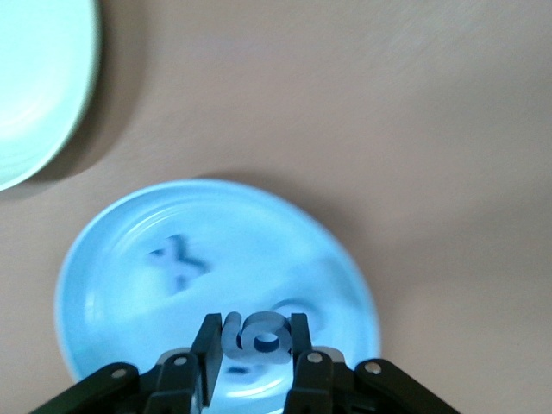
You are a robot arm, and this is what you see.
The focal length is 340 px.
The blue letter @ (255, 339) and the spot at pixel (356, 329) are 9 centimeters apart.
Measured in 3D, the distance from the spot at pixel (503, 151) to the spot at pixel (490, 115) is 2 centimeters.
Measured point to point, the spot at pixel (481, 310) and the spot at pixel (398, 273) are 5 centimeters apart.
